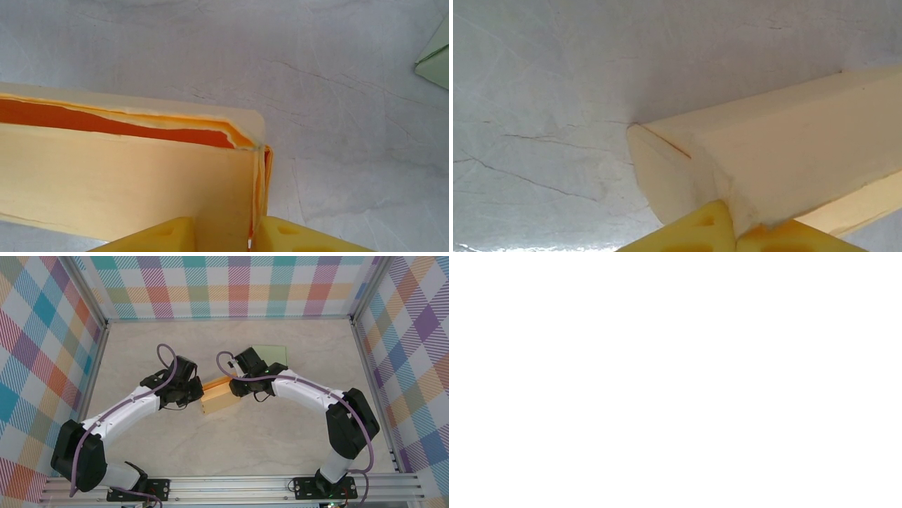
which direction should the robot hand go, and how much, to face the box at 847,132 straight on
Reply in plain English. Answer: Pointing the fingers straight at the box at 847,132 calls for a shift of 3 cm to the right and 2 cm up.
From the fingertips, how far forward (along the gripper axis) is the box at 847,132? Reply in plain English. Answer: Counting only the direction the gripper points, the box at 847,132 is ahead of the jaw tips by 2 cm.
